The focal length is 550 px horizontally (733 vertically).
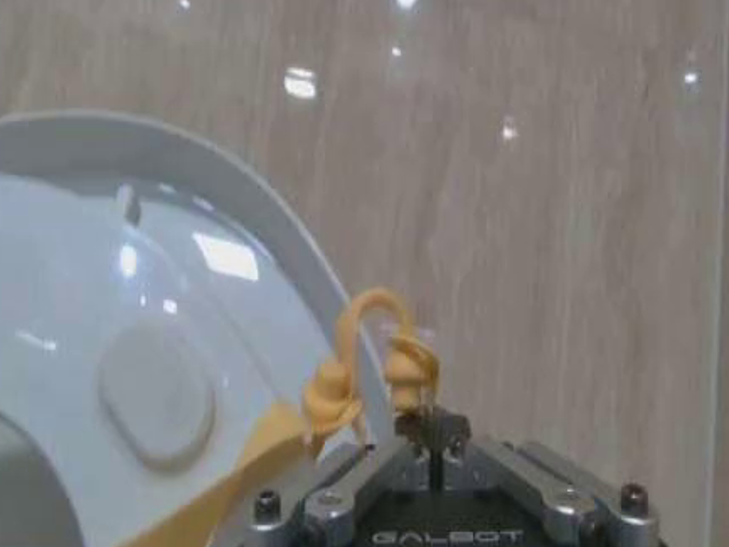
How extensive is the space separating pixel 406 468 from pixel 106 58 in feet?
1.616

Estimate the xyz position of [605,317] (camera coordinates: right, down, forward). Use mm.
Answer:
(238, 32, 515)

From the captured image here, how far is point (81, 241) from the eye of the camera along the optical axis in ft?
0.671

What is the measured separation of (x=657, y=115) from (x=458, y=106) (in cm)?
21.0

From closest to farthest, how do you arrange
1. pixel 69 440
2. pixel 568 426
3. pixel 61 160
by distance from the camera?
pixel 69 440
pixel 61 160
pixel 568 426

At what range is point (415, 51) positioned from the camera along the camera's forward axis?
0.544 metres

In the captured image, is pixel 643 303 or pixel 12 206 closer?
pixel 12 206

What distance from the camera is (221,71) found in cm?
53.5

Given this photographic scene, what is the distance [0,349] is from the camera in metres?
0.192

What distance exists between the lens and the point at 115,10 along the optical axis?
53.7cm

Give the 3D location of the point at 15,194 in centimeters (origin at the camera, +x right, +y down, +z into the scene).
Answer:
(-12.7, -2.2, 21.0)

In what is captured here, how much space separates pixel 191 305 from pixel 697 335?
0.504 metres

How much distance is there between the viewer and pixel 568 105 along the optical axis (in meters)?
0.540

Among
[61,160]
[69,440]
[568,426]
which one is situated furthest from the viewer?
[568,426]

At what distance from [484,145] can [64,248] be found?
0.412 meters

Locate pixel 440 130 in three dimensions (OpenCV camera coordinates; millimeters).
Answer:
(77, -108, 536)

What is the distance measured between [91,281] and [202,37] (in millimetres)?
385

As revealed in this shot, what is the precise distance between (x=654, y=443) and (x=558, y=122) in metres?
0.255

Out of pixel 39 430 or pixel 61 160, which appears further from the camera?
pixel 61 160

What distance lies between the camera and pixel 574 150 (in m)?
0.535

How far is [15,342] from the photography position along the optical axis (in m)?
0.193

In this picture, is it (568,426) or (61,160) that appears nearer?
(61,160)

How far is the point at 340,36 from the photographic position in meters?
0.543
